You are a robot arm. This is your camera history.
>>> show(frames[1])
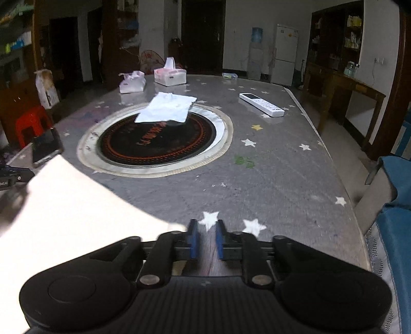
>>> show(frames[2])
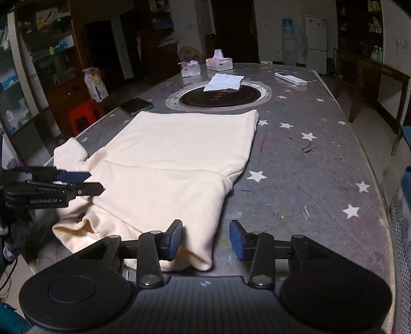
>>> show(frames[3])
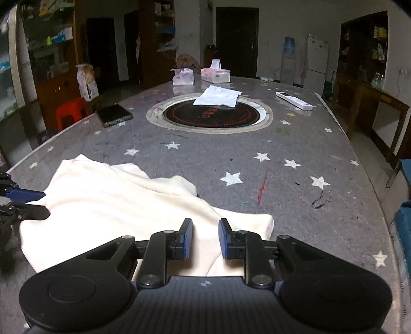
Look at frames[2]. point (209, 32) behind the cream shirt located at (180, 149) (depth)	330cm
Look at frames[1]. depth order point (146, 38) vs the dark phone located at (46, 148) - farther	point (146, 38)
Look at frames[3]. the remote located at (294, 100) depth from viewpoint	52cm
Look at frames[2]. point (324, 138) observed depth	29cm
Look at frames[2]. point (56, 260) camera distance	17cm
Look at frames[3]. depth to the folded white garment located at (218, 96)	53cm
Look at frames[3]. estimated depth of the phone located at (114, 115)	42cm
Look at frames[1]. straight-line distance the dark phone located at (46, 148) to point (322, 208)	50cm
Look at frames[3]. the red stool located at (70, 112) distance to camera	148cm
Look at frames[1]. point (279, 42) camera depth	307cm
